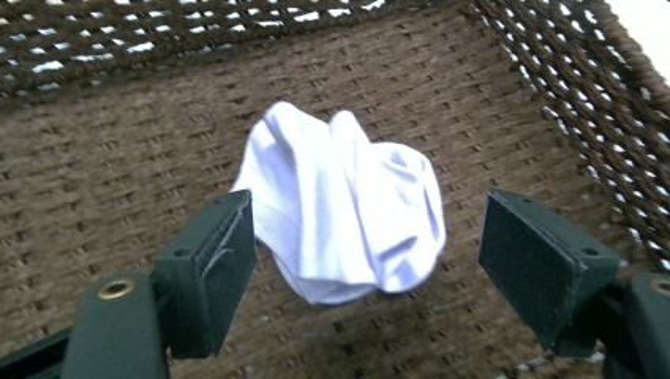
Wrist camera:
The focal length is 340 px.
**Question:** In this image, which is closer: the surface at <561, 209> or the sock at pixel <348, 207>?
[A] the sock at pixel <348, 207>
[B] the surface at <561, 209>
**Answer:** [A]

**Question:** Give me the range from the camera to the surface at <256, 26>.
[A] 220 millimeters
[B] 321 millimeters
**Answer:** [A]

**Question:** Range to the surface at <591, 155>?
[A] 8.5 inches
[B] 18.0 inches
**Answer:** [A]

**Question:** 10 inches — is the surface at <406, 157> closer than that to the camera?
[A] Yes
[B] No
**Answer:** [A]

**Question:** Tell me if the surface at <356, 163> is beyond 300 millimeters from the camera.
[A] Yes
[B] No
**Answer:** [B]

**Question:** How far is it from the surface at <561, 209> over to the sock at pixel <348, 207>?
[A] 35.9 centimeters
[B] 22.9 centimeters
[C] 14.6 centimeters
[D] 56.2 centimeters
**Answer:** [C]

